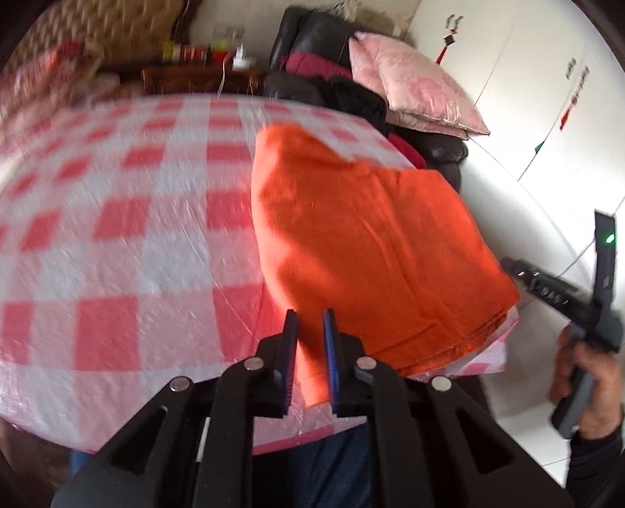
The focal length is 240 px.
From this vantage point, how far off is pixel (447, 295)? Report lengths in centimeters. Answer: 18.9
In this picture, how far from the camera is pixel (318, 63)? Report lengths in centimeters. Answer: 80.9
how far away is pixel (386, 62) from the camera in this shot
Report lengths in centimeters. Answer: 69.2
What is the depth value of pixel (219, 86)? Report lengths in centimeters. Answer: 82.8
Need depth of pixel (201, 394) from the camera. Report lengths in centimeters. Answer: 6.6
